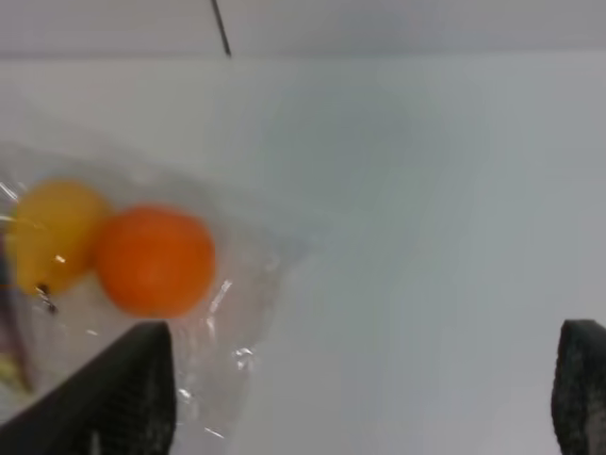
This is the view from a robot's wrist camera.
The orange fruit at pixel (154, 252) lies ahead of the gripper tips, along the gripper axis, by 27.5 cm.
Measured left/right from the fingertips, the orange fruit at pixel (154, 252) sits 11.4 cm to the left.
